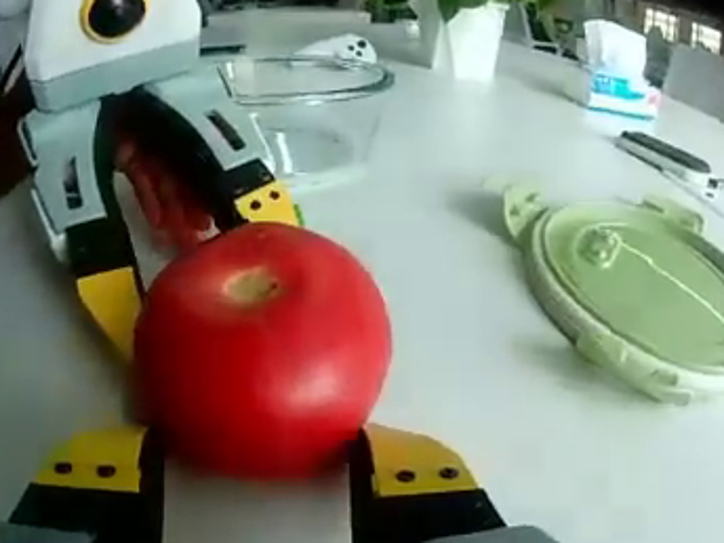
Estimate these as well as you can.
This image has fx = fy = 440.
<question>What's the z-distance of the surface at [59, 167] from the camera (cm)? Just the number.</question>
<answer>14.2</answer>
<question>When you look at this photo, can you tell me which of the two, the red tomato near [262, 348] or the tissue box near [613, 68], is positioned farther away from the camera that took it?</question>
<answer>tissue box</answer>
<question>If you measured straight from the white table near [556, 478] to the tissue box near [613, 68] with a ruler, what would you get (cm)? Just the number.</question>
<answer>64.4</answer>
